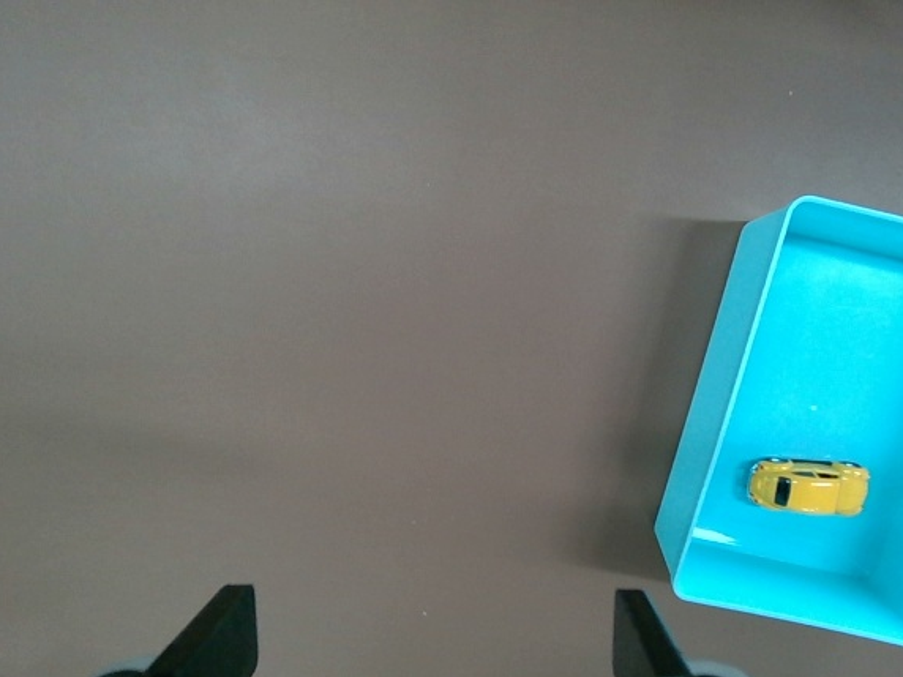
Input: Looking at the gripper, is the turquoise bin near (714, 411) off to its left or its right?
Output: right
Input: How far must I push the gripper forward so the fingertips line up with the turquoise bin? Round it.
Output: 31 cm
